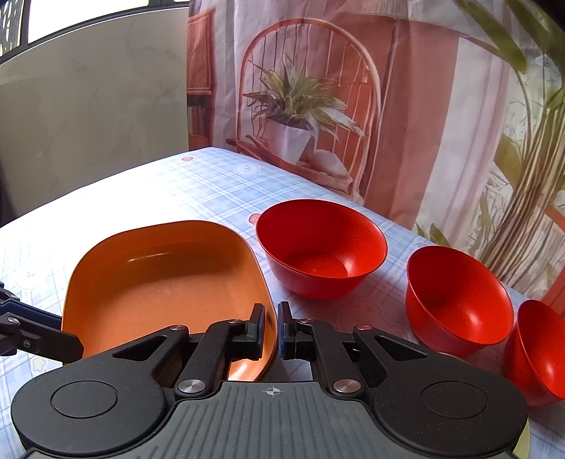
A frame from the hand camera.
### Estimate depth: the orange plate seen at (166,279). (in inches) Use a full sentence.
Along the camera's viewing axis, the orange plate seen at (166,279) is 7.2 inches out.

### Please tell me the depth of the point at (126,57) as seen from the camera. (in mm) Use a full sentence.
Along the camera's viewing axis, the point at (126,57) is 757 millimetres out.

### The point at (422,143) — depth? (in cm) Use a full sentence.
The z-distance from the camera to the point at (422,143) is 37.0 centimetres.

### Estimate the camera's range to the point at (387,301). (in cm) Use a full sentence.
From the lens, the point at (387,301) is about 23.9 centimetres away.

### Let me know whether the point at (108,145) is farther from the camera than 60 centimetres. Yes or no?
yes

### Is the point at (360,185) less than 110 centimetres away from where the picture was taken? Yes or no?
yes

